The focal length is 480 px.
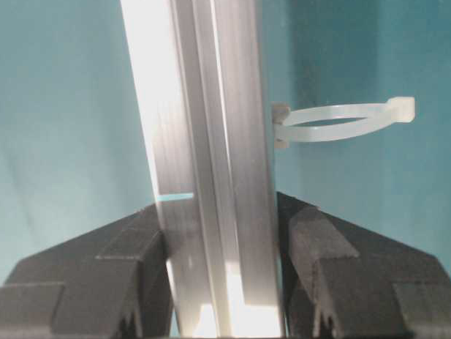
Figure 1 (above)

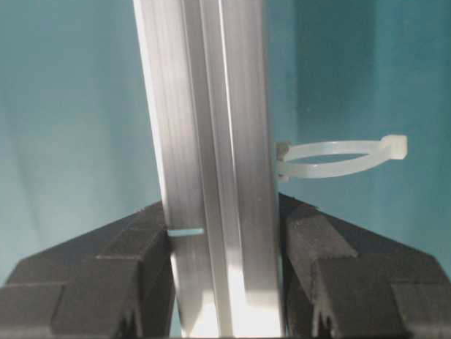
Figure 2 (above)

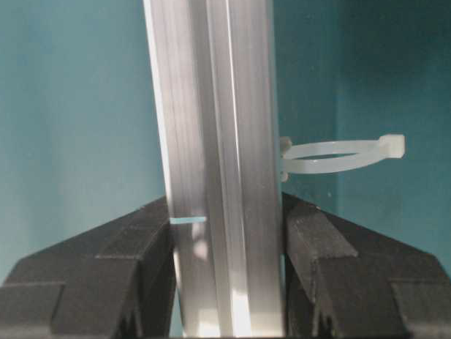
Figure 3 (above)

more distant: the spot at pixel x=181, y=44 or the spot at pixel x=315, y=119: the spot at pixel x=315, y=119
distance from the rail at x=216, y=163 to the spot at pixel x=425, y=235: 171 millimeters
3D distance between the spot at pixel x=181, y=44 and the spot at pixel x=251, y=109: 21 millimeters
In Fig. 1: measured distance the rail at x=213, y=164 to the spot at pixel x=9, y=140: 242 millimeters
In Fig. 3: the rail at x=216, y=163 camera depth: 111 millimeters
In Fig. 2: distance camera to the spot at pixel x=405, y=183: 365 millimeters
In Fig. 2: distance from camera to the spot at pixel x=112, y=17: 314 millimeters
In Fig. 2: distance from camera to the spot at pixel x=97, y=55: 323 millimeters
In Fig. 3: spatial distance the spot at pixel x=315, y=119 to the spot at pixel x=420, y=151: 54 millimeters
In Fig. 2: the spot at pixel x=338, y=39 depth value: 327 millimeters
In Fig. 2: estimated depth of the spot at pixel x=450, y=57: 330 millimeters
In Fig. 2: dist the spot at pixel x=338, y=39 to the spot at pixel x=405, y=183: 123 millimeters
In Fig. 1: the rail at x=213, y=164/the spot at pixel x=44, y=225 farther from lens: the spot at pixel x=44, y=225
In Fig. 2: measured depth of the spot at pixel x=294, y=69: 333 millimeters
